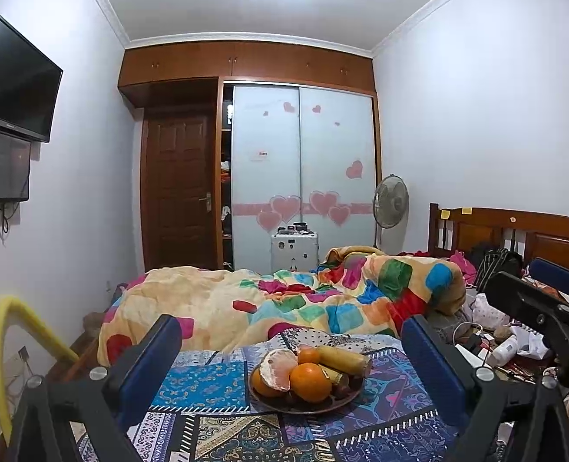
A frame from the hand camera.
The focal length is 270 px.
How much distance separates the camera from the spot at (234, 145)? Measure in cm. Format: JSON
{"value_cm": 224.3}
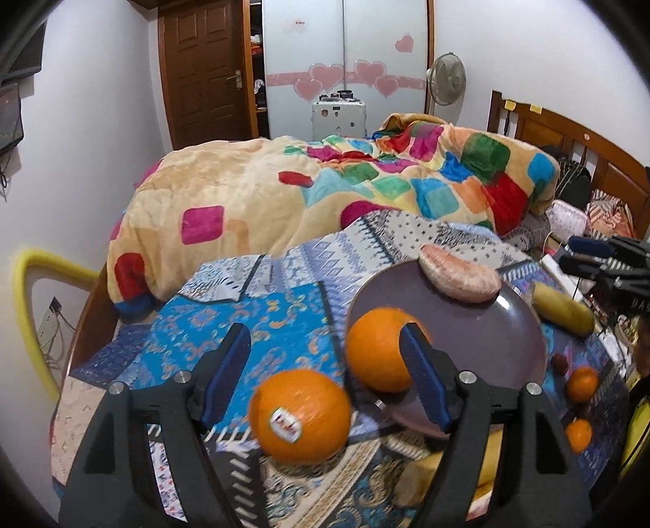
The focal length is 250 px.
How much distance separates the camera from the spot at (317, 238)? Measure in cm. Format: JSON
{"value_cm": 41.2}
